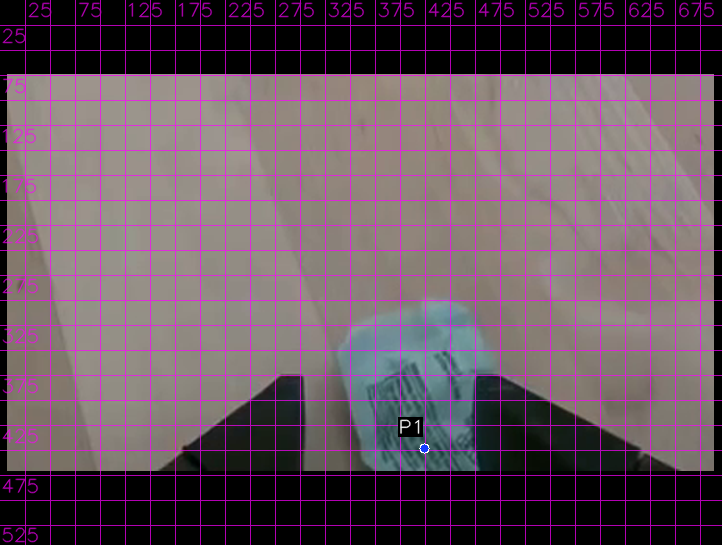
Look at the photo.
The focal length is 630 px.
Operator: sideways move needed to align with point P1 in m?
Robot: Right: 0.007 m
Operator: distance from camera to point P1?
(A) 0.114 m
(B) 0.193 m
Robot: A
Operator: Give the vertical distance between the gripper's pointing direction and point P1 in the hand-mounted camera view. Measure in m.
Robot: Down: 0.011 m
